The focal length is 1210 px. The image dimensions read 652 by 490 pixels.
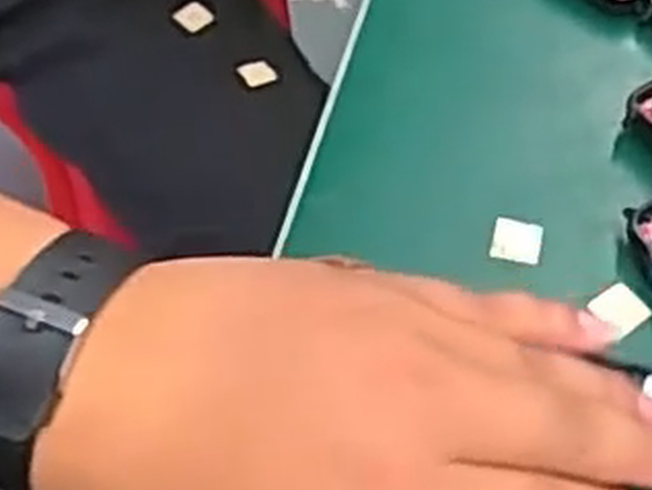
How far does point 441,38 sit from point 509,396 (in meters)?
0.180

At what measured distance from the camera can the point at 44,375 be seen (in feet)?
0.953

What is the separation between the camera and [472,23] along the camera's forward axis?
0.446m

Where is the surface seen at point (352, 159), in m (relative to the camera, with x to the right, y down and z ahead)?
(0.010, -0.028, 0.407)

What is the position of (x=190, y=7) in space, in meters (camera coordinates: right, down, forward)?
(-0.069, -0.125, 0.674)

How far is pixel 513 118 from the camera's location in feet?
1.384

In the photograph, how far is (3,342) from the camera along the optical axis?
292 millimetres

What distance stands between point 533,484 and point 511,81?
179mm

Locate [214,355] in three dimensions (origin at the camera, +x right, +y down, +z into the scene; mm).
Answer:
(-25, 26, 290)

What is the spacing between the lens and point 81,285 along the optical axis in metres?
0.304

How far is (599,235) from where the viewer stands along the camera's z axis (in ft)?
1.297

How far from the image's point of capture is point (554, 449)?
302 mm

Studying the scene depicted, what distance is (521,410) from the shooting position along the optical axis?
300mm

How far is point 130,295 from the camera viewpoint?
306 millimetres
